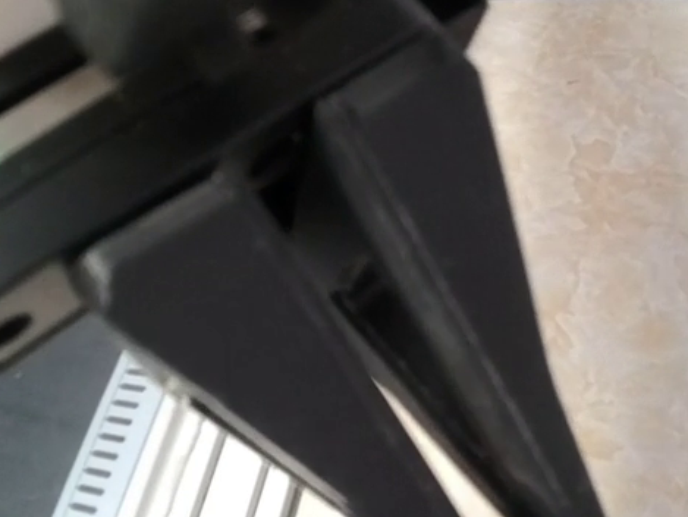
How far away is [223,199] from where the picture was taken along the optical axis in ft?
0.249

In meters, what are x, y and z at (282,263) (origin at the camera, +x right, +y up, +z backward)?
(-0.006, -0.001, -0.078)

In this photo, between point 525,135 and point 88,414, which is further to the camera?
point 525,135

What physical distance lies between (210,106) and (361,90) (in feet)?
0.055

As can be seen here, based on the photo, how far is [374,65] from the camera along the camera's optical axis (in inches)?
3.27

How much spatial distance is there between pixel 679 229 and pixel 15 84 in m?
0.404

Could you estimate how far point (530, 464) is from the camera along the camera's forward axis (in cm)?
8.8

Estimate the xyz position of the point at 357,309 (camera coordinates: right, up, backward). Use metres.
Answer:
(0.002, -0.007, -0.099)

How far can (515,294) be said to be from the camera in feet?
0.285

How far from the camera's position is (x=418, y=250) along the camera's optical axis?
3.27 inches

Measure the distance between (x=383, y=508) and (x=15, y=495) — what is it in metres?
0.375

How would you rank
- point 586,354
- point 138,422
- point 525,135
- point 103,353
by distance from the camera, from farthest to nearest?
point 525,135 → point 103,353 → point 138,422 → point 586,354

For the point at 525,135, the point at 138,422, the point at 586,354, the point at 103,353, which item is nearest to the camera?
the point at 586,354

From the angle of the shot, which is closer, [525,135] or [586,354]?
[586,354]

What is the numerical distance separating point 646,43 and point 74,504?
1.598 ft

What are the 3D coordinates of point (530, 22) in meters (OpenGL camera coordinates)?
(0.145, 0.182, -0.558)

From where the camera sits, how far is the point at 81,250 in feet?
0.242

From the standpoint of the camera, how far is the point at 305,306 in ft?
0.258

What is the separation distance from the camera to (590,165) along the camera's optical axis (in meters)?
0.455

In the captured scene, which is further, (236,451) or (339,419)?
(236,451)

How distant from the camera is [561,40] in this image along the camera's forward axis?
0.537m

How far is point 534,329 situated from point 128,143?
0.051m

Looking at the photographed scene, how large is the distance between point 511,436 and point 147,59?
0.060 meters
